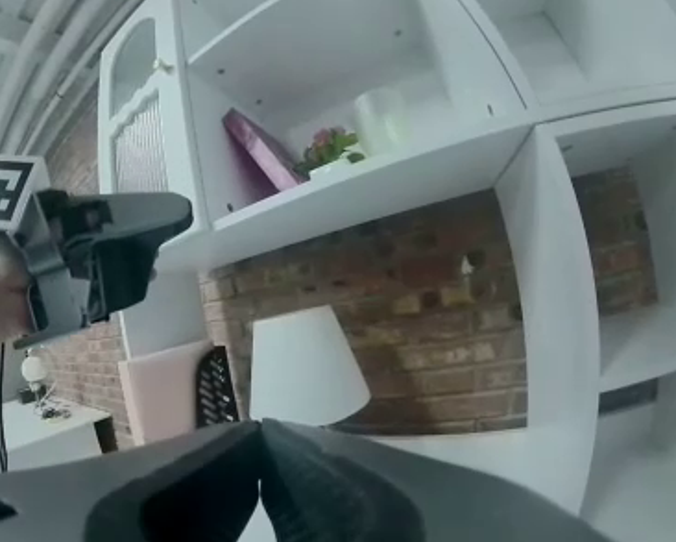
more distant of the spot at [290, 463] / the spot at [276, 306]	The spot at [276, 306]
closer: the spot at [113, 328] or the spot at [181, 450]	The spot at [181, 450]
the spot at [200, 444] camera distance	7.4 cm
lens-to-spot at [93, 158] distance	95.7 cm
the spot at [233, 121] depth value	43.6 cm
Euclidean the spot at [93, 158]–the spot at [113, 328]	84.0 cm
